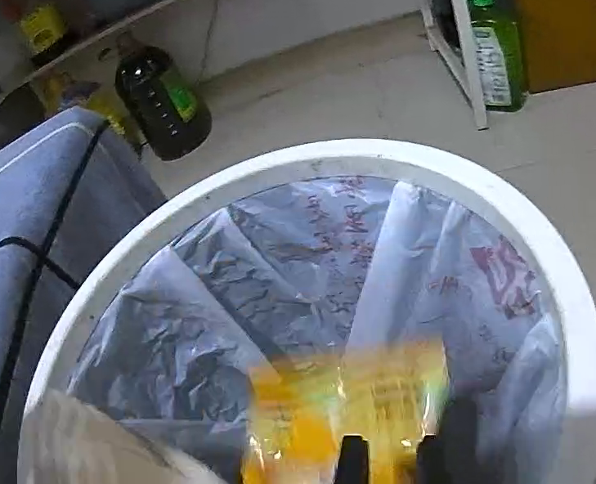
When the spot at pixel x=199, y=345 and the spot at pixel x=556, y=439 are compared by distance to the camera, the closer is the spot at pixel x=556, y=439.
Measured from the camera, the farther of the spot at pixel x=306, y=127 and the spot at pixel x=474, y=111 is the spot at pixel x=306, y=127.
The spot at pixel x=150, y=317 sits 263 mm from the camera.
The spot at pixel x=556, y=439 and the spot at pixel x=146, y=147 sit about 1285 mm from each other.
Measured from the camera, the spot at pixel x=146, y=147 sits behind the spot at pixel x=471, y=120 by 362 mm.
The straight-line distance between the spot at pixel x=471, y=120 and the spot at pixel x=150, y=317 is 813 mm.
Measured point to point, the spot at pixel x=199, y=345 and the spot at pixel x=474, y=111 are 754 mm apart.
